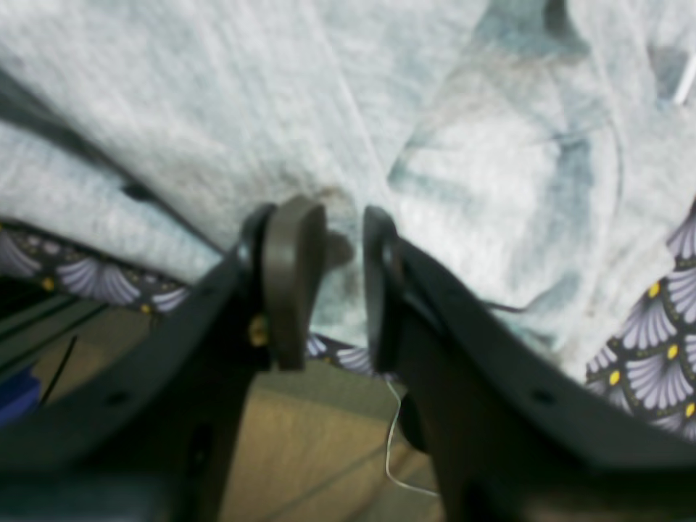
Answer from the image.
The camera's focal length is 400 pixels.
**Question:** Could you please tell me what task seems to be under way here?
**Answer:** The gripper seems to be handling a piece of pale fabric, perhaps to fold or pick it up.

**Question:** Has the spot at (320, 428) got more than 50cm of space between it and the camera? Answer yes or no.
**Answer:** Yes.

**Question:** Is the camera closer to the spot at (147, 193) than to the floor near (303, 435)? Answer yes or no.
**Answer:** Yes.

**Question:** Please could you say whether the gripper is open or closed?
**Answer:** The gripper is partly open, with a gap between its two fingers.

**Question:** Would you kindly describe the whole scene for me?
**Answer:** A crumpled, pale grey-blue piece of fabric lies on a dark surface patterned with white fan shapes and yellow dots. Two dark, blurry gripper fingers reach in from the bottom of the view. Below the edge of the patterned surface, a brownish floor is visible with a thin white cord and something blue at the left.

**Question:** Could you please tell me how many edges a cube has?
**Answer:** Twelve edges

